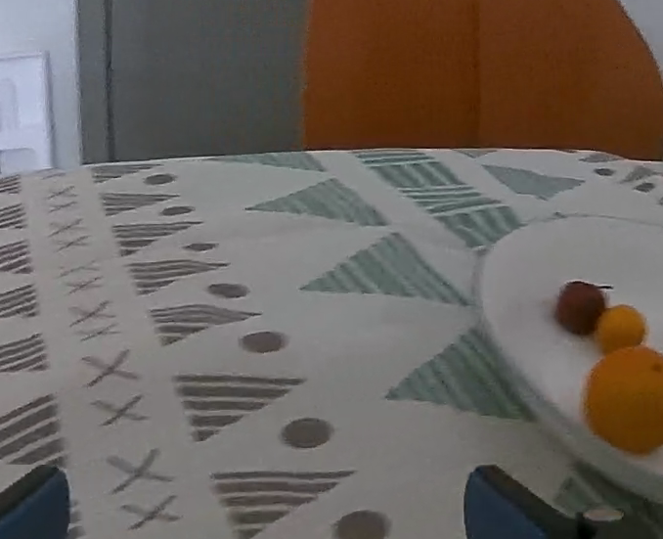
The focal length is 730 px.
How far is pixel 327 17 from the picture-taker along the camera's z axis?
679 millimetres

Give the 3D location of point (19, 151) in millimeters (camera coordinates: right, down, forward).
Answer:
(-704, -276, 1536)

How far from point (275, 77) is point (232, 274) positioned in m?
1.427

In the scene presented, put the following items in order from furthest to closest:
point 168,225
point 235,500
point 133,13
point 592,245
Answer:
point 133,13 > point 168,225 > point 592,245 > point 235,500

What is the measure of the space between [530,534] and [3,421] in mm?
203

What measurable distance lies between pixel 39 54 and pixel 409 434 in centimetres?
149.0

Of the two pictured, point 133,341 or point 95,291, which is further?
point 95,291

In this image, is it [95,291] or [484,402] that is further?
[95,291]

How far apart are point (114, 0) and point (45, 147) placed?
0.369 meters

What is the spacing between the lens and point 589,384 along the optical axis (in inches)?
10.39

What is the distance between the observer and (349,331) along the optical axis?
0.316m

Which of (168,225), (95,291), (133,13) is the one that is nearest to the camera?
(95,291)

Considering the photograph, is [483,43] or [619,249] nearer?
[619,249]

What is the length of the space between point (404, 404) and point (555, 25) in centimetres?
67.5

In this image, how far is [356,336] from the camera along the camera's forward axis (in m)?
0.315

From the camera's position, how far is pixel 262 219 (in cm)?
40.2

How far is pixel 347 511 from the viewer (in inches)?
9.14

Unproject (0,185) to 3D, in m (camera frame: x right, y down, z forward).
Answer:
(-0.205, -0.054, 0.419)

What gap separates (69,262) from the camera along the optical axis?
0.349m

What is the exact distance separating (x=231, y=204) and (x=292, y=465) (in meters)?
0.204

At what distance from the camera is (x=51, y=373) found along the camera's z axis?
10.51 inches

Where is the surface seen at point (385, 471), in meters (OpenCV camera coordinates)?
(0.020, 0.071, 0.249)

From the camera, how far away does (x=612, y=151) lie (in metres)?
0.819
